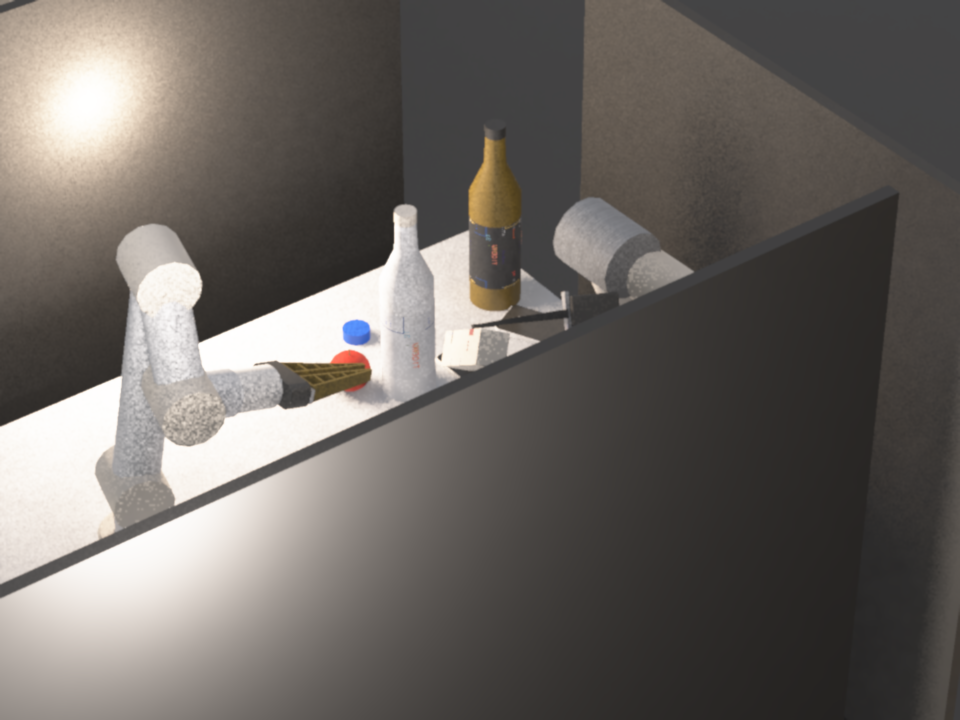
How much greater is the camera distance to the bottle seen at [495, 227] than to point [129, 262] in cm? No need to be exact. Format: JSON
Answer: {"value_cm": 59}
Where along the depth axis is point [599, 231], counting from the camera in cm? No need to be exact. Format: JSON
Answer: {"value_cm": 372}
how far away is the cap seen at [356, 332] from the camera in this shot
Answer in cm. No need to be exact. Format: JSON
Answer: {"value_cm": 414}
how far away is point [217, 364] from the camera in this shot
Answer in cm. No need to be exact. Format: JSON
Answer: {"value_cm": 411}
